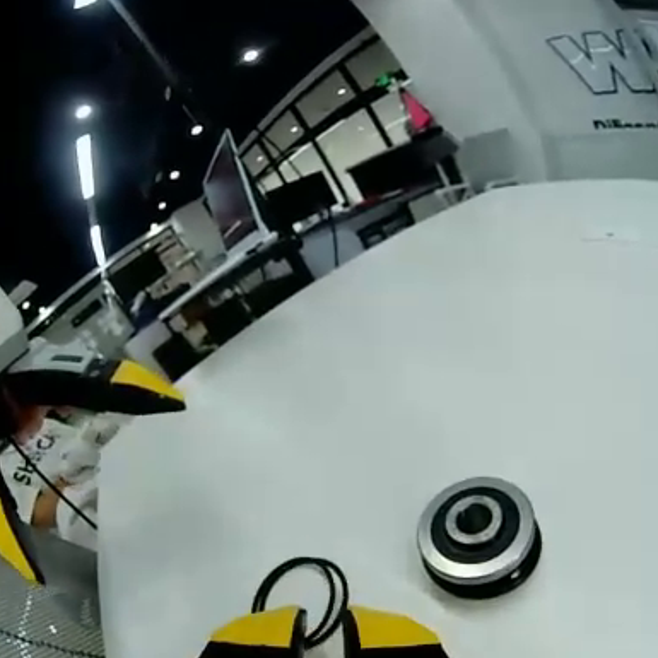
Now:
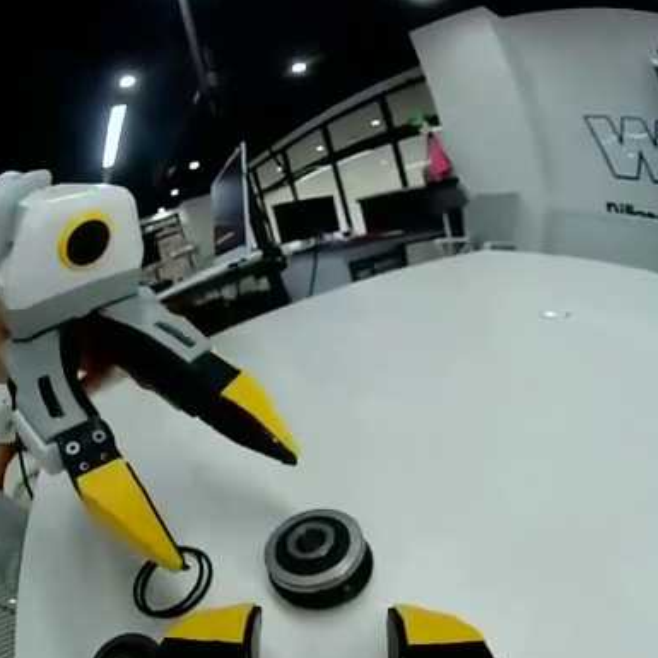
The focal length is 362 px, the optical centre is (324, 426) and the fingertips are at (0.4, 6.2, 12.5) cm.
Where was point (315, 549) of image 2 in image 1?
[481, 530]
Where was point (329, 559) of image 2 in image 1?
[500, 542]
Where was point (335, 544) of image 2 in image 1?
[504, 523]
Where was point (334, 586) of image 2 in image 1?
[506, 573]
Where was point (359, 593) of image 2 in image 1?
[527, 579]
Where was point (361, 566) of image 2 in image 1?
[532, 548]
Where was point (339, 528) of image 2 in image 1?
[505, 502]
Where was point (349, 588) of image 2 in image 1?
[517, 575]
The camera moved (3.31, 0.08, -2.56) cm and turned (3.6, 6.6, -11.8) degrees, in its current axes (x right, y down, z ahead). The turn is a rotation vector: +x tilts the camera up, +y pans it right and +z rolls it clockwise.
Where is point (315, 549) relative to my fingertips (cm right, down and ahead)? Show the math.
Match in image 1: (481, 530)
Lens distortion: too large to triangulate
Depth by eye ~ 13.9 cm
Right of the camera ~ -0.4 cm
Down from the camera ~ 4.9 cm
From the fingertips = (right, down, depth) - fingertips = (-0.4, 4.9, 13.9) - (0.4, 6.2, 12.5) = (-0.8, -1.3, 1.4) cm
If I closed now, would that point be between the fingertips? maybe
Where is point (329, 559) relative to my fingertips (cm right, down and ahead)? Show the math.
Match in image 1: (500, 542)
Lens distortion: too large to triangulate
Depth by eye ~ 13.3 cm
Right of the camera ~ 0.2 cm
Down from the camera ~ 5.1 cm
From the fingertips = (right, down, depth) - fingertips = (0.2, 5.1, 13.3) - (0.4, 6.2, 12.5) = (-0.2, -1.1, 0.8) cm
If I closed now, would that point be between the fingertips? maybe
